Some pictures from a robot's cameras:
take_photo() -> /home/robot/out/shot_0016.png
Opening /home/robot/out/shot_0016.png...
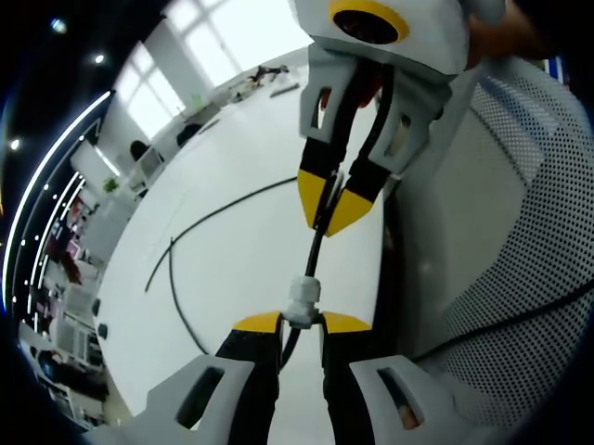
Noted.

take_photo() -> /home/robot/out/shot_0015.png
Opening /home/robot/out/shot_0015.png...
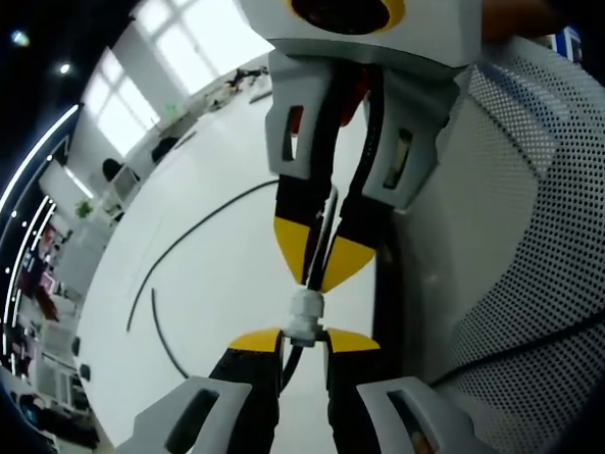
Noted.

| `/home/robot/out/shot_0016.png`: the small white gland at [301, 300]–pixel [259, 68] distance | 181.7 cm |
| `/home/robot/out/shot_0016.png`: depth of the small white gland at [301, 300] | 10.6 cm |
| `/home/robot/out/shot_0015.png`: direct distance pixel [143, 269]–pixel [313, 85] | 56.8 cm |
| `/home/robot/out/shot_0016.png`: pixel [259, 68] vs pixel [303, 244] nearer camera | pixel [303, 244] |
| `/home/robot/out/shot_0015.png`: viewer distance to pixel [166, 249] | 43.1 cm |
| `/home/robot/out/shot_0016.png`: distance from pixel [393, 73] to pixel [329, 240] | 21.9 cm |
